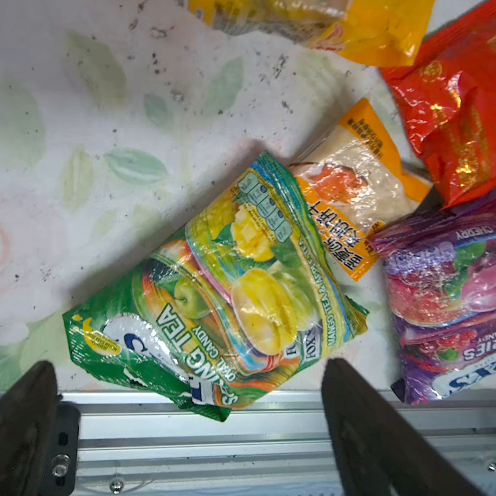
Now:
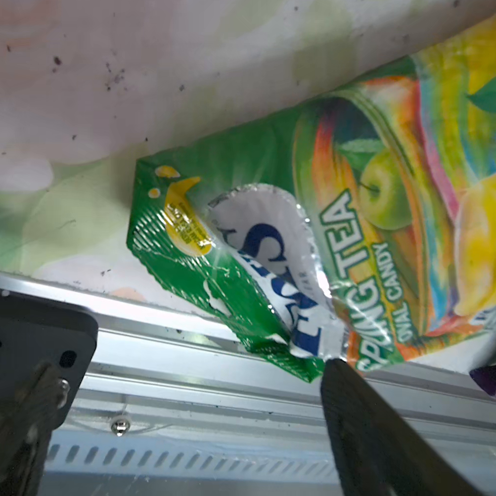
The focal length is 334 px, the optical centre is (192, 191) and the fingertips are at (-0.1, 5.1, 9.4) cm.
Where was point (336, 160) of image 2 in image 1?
[157, 290]
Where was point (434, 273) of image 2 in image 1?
[232, 336]
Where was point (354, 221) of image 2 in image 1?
[177, 319]
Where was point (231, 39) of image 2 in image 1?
[99, 239]
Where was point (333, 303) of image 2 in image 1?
[181, 367]
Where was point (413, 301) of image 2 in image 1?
[226, 355]
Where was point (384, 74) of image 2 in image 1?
[172, 239]
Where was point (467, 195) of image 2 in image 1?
[232, 289]
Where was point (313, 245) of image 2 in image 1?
[157, 338]
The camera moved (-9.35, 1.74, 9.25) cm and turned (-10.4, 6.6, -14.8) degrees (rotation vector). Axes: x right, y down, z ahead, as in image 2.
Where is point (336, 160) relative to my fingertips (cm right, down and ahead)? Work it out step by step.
Match in image 1: (157, 290)
Lens distortion: small
Corrected for the turn = (157, 290) rotated by (10.4, -6.6, 14.8) degrees = (103, 212)
Disparity in x = 103 - 336 = -233 px
Pixels from centre = 103 - 192 = -89 px
Depth = (focal length * move right - pixels from centre * move ahead) / disparity = (334 * (-9.35) - (-89) * 9.25) / (-233) = (-3122.9 - (-823.25)) / (-233) = -2299.65 / (-233) = 9.9 cm
Right of the camera = (x - centre x) * depth / focal length = (336 - 192) * 9.9 / 334 = 4.3 cm
Down from the camera = (y - centre y) * depth / focal length = (160 - 191) * 9.9 / 334 = -0.9 cm
From the fingertips = (right, down, depth) - fingertips = (4.3, -0.9, 9.9) - (-0.1, 5.1, 9.4) = (4.4, -6.0, 0.5) cm
Between the fingers? no
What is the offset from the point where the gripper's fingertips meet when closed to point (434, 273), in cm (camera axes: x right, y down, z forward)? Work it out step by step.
Match in image 1: (232, 336)
Lens distortion: small
Corrected for the turn = (232, 336) rotated by (10.4, -6.6, 14.8) degrees = (164, 269)
Disparity in x = 164 - 434 = -270 px
Pixels from centre = 164 - 192 = -28 px
Depth = (focal length * move right - pixels from centre * move ahead) / disparity = (334 * (-9.35) - (-28) * 9.25) / (-270) = (-3122.9 - (-259)) / (-270) = -2863.9 / (-270) = 10.6 cm
Right of the camera ~ 7.7 cm
Down from the camera ~ 2.4 cm
From the fingertips = (right, down, depth) - fingertips = (7.7, 2.4, 10.6) - (-0.1, 5.1, 9.4) = (7.8, -2.7, 1.2) cm
Between the fingers? no
